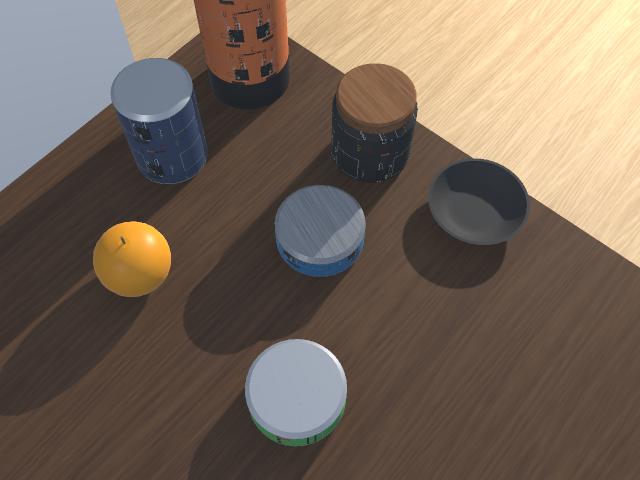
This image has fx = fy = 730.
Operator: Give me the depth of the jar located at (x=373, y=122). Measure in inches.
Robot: 25.7 inches.
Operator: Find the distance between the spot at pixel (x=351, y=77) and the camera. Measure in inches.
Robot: 26.7 inches.
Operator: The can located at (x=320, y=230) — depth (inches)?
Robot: 26.4 inches.
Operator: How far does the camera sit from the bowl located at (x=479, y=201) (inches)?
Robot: 28.4 inches.
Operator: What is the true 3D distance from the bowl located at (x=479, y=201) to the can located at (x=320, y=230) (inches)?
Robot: 6.6 inches.
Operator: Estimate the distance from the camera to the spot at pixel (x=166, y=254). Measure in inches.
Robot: 25.6 inches.
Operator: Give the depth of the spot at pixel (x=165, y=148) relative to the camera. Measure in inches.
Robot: 26.7 inches.
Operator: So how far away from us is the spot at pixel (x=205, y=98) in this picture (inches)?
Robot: 31.0 inches.
